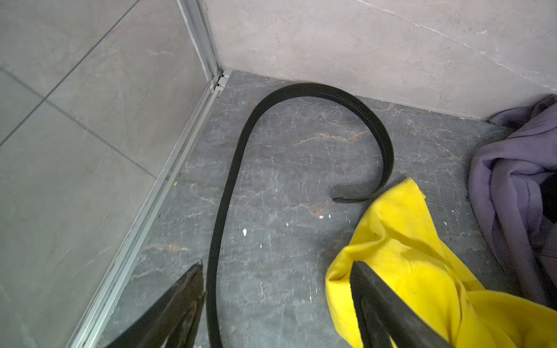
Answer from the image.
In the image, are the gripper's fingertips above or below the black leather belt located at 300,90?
below
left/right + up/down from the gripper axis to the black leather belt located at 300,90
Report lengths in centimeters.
4.9 centimeters right and 3.5 centimeters up
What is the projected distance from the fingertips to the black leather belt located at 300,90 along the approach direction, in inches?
15.3 inches
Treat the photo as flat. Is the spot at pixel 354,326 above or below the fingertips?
below
